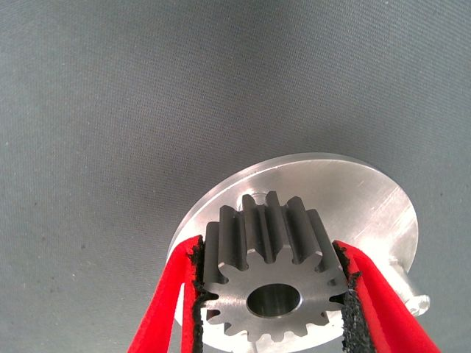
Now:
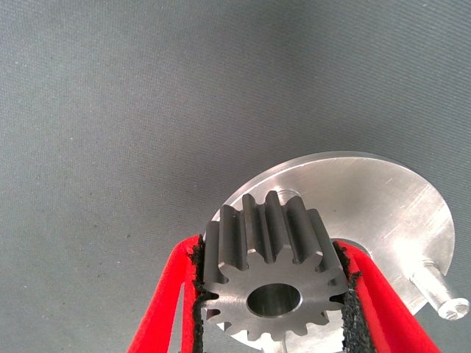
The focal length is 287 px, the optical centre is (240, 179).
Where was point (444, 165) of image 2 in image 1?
[407, 164]
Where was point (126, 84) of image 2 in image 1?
[69, 82]
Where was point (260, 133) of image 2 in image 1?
[221, 134]
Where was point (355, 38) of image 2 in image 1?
[318, 35]
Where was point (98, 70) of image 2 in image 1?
[33, 66]
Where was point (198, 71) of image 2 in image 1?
[151, 68]
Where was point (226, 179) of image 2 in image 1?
[187, 184]
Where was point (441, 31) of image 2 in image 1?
[402, 30]
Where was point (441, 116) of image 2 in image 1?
[404, 115]
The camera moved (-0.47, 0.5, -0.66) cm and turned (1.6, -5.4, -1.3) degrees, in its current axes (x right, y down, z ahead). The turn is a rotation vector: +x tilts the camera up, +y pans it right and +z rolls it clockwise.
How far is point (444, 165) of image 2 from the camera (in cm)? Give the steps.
Same point in image 1: (407, 164)
Lens distortion: small
Without the rotation = (407, 164) rotated by (-1.6, 5.4, 1.3) degrees = (445, 176)
Shift in y = 176 − 165 = 11 px
Pixels from centre = 176 − 179 = -3 px
Depth = (focal length × move down − pixels from centre × move ahead) ÷ shift = (287 × 0.5 − (-3) × (-0.66)) ÷ 11 = (143.5 − 1.98) ÷ 11 = 141.52 ÷ 11 = 12.9 cm
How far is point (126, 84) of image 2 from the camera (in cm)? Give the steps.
Same point in image 1: (69, 82)
Lens distortion: small
Without the rotation = (69, 82) rotated by (-1.6, 5.4, 1.3) degrees = (107, 92)
Shift in x = 107 − 126 = -19 px
Pixels from centre = 107 − 240 = -133 px
Depth = (focal length × move right − pixels from centre × move ahead) ÷ shift = (287 × (-0.47) − (-133) × (-0.66)) ÷ (-19) = (-134.89 − 87.78) ÷ (-19) = -222.67 ÷ (-19) = 11.7 cm
